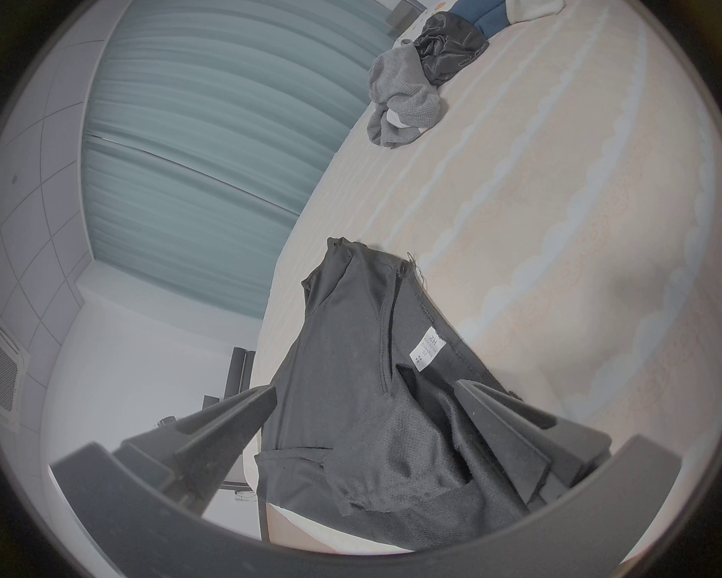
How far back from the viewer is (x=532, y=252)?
0.10m

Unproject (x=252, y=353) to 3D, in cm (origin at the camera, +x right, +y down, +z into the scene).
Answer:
(-131.9, 78.2, 213.5)

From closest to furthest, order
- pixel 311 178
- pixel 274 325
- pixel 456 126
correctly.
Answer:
1. pixel 456 126
2. pixel 274 325
3. pixel 311 178

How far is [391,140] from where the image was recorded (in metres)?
0.29

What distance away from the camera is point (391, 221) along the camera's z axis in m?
0.25

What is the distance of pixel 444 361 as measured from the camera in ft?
0.42

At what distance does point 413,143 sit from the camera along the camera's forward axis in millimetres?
272

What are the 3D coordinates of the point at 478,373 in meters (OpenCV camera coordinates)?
(0.073, 0.052, 0.106)

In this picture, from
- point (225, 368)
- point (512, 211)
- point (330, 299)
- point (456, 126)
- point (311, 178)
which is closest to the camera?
point (512, 211)

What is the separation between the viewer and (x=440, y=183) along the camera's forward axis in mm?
192

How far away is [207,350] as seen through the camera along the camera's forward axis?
6.137 feet

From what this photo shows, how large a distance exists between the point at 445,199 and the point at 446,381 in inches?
6.58

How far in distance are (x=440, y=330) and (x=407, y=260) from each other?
0.263 ft

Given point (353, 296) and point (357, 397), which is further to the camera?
point (353, 296)

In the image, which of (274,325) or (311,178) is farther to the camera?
(311,178)

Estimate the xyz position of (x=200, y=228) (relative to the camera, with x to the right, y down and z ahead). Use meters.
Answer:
(-1.477, -0.554, 1.449)

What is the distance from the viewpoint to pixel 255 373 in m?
0.80

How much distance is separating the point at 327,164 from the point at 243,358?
2.22m

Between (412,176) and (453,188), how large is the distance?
9.0 cm

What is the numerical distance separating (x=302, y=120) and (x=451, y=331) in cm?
155.1

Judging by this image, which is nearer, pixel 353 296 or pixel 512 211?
pixel 512 211

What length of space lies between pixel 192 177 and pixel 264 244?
87.1 centimetres

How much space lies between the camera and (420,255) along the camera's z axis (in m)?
0.19
